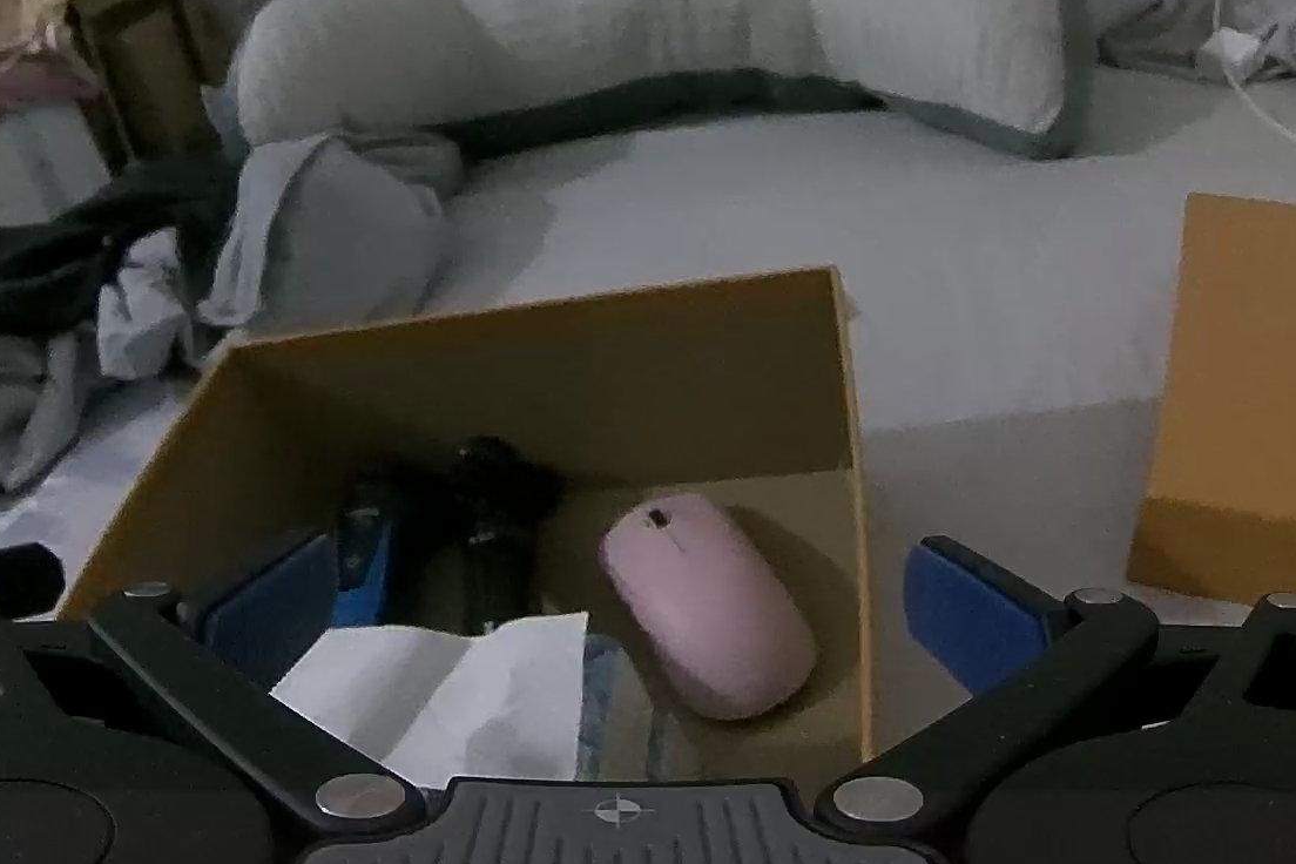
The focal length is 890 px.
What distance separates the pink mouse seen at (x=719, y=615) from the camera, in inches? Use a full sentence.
The pink mouse seen at (x=719, y=615) is at a depth of 12.5 inches.
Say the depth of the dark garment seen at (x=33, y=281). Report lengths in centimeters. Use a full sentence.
From the viewpoint of this photo, the dark garment seen at (x=33, y=281) is 64.0 centimeters away.
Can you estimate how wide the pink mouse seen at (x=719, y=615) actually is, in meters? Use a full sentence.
To grasp the pink mouse seen at (x=719, y=615), the gripper must open about 0.054 meters.
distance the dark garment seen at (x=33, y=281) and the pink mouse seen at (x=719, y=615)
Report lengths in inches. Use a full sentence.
Measured in 3D, the distance from the dark garment seen at (x=33, y=281) to the pink mouse seen at (x=719, y=615) is 25.6 inches.
